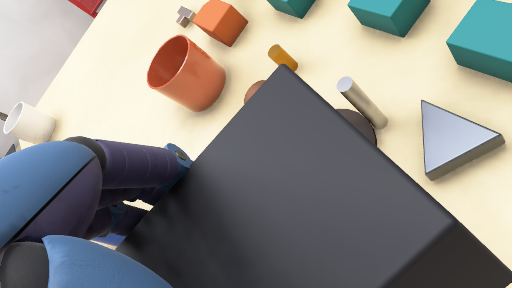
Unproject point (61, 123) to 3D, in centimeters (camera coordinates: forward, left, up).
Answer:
(105.9, 50.4, 5.3)

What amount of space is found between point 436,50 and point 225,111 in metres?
0.322

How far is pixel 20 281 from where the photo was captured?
0.243 ft

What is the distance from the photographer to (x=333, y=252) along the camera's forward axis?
11.5 centimetres

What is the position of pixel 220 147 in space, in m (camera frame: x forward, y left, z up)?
(0.174, 0.015, -0.001)

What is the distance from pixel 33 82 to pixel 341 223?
12.290 feet

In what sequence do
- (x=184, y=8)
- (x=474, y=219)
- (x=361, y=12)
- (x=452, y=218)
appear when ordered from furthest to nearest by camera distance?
(x=184, y=8) > (x=361, y=12) > (x=474, y=219) > (x=452, y=218)

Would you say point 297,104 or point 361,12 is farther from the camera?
point 361,12

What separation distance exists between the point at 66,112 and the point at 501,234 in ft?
3.341

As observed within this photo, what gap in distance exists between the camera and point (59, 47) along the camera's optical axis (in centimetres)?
332.6

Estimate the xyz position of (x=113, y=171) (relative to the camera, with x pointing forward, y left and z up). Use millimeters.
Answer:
(137, 48, -9)

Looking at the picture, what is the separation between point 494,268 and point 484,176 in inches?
11.47

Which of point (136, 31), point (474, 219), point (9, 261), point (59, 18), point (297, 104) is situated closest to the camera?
point (9, 261)

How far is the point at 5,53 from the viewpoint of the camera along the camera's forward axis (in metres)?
3.140

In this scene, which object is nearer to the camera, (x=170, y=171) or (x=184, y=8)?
(x=170, y=171)

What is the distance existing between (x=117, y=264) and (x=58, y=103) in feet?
3.847

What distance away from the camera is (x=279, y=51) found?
1.835 feet

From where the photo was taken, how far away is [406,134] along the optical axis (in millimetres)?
443

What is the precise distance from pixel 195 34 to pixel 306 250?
0.745 m

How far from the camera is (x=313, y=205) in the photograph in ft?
0.418

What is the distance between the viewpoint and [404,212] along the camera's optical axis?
10.7cm

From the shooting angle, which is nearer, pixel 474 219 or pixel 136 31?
pixel 474 219

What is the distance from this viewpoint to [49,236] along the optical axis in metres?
0.085
